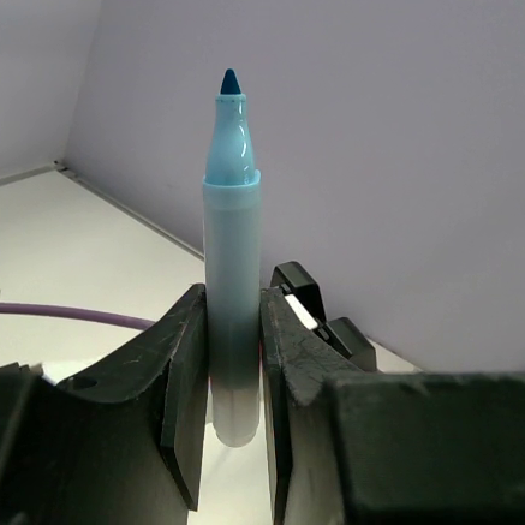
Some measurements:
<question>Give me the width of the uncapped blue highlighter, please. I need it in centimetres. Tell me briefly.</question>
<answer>I'd estimate 1.5 centimeters.</answer>
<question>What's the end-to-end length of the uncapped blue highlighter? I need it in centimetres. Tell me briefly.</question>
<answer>About 10.5 centimeters.</answer>
